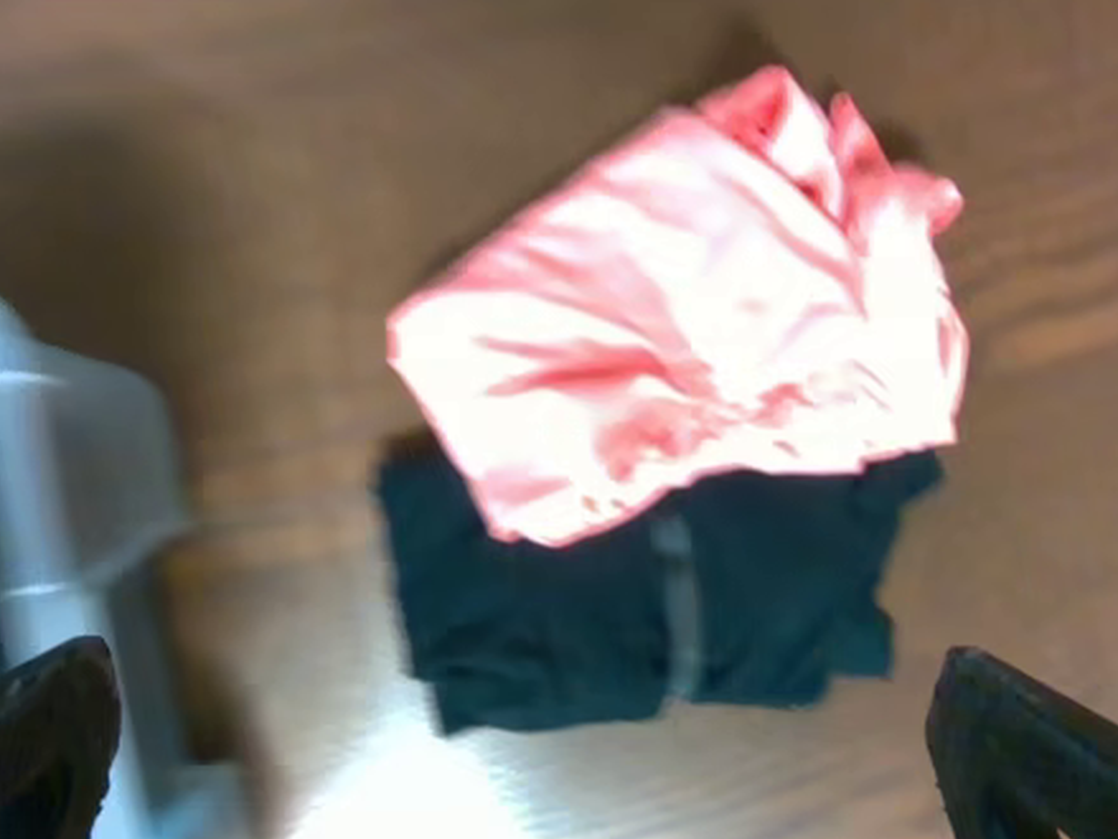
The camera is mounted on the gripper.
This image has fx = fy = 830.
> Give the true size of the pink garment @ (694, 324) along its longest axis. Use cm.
I'd put the pink garment @ (694, 324) at 20.8 centimeters.
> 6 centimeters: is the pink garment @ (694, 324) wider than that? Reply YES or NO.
YES
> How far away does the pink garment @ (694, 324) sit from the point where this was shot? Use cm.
29.9 centimeters.
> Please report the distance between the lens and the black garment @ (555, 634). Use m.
It's about 0.314 meters away.
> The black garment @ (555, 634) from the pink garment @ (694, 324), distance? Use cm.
Around 12.7 centimeters, point to point.
